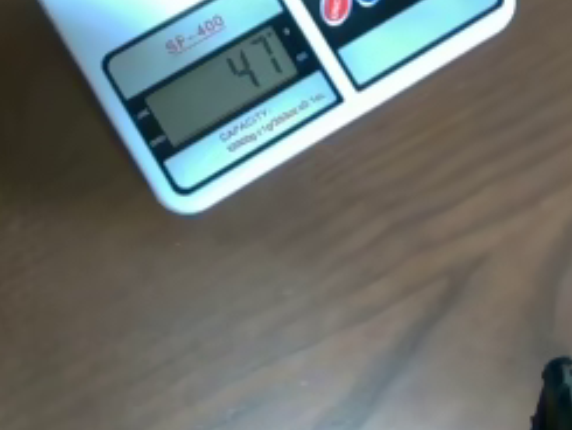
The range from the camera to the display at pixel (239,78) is 26.5 cm.
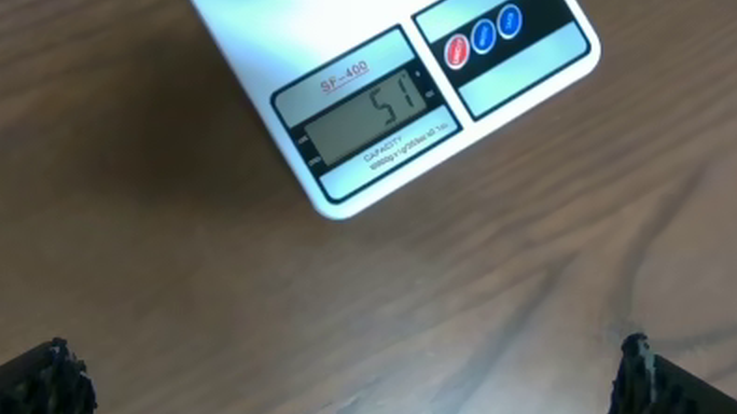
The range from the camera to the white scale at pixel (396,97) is 26.8 cm.
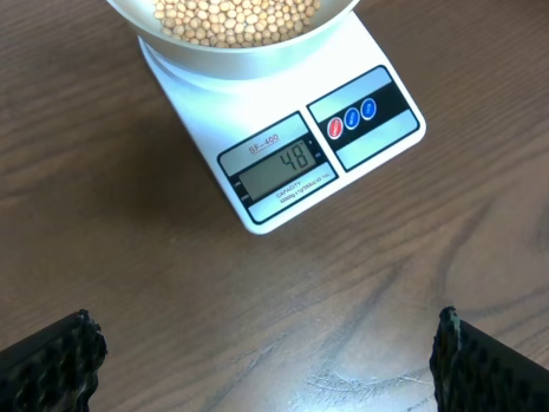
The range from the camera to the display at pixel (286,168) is 26.8 cm.
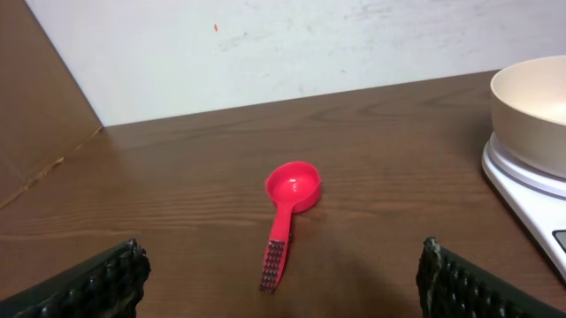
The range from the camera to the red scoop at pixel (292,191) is 35.3 cm.
